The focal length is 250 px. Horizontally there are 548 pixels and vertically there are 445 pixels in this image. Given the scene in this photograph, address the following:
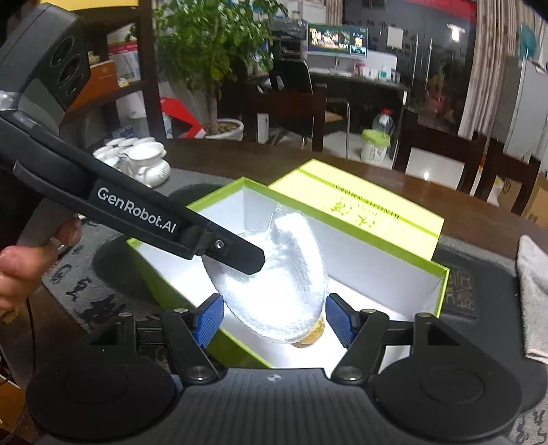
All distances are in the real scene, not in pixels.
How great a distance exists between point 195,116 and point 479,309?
1.590 metres

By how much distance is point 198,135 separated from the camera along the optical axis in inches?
48.76

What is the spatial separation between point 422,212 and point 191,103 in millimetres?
1412

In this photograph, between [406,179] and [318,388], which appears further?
[406,179]

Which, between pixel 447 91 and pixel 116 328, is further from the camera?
pixel 447 91

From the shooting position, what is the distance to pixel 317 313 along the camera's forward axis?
0.464 feet

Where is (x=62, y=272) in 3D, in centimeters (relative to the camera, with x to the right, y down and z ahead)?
(-34.3, 6.0, 30.7)

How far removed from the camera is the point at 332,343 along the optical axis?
0.252 meters

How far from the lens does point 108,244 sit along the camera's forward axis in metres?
0.360

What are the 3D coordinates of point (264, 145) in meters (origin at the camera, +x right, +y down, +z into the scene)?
(-0.022, -0.236, 0.640)

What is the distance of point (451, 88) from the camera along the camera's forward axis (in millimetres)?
2404

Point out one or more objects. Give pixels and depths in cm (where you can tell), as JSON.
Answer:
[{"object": "box", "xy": [442, 288], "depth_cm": 19.8}, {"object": "gold ball", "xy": [313, 334]}, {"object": "packet", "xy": [277, 277], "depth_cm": 14.9}]

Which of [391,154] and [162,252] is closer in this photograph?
[162,252]

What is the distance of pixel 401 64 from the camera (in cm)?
251.4

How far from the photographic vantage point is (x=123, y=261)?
13.17 inches

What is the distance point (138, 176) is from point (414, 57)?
3.683 metres

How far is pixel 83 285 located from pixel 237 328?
0.244 m

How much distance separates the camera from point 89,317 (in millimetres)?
256
